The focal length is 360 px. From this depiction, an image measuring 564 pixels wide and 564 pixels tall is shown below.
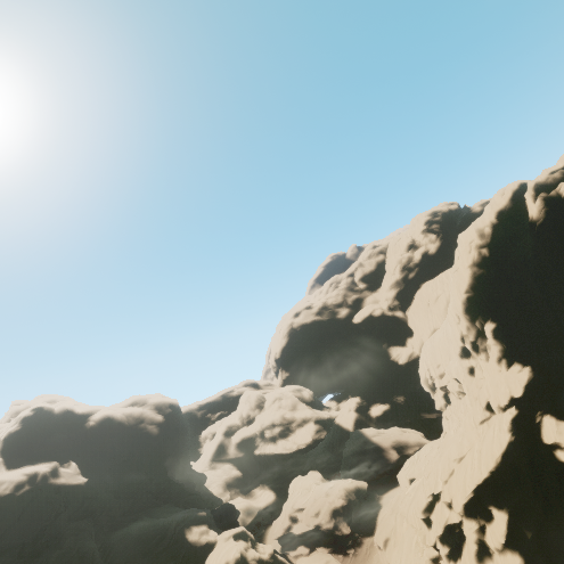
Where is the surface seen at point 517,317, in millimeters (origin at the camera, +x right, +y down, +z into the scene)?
(25401, 3964, 37808)

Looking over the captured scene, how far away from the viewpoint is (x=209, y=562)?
46.8 metres

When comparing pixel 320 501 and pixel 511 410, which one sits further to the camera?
pixel 320 501

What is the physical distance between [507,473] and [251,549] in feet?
114

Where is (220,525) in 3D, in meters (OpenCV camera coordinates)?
(-10.47, 42.24, 60.77)

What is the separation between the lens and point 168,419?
248ft

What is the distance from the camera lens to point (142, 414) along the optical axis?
75227 mm

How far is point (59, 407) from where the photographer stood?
69.4 meters

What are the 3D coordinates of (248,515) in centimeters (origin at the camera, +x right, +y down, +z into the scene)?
(-690, 5011, 7509)

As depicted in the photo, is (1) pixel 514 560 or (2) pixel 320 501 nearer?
(1) pixel 514 560

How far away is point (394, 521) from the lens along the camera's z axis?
49.4m

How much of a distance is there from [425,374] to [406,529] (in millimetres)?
26403

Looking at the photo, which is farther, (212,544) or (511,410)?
(212,544)

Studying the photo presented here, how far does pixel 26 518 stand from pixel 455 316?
197 ft

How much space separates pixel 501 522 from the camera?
99.4 ft

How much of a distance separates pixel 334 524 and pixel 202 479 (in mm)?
28489

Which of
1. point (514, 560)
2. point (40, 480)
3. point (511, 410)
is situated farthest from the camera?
point (40, 480)

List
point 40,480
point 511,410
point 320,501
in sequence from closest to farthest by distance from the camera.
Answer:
point 511,410 → point 40,480 → point 320,501

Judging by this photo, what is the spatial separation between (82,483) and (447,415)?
59625mm

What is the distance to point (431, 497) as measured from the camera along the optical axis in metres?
41.7

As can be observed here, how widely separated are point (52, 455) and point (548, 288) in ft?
240

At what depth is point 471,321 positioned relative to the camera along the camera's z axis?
4123 centimetres

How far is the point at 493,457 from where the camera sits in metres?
32.8
